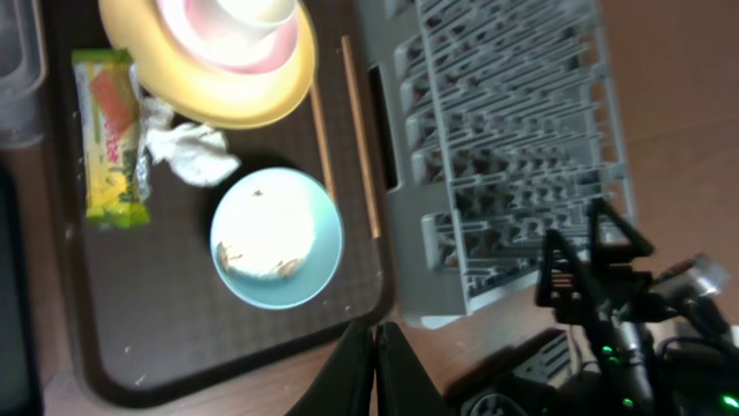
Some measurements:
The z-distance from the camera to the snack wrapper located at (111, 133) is 0.285 metres.
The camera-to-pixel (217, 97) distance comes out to 0.342 metres.
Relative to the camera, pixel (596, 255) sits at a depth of 0.420 metres.
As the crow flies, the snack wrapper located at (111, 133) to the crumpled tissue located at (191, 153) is 0.057 metres.
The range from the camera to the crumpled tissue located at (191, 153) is 0.304 metres.
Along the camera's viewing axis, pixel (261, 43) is 0.326 metres out.
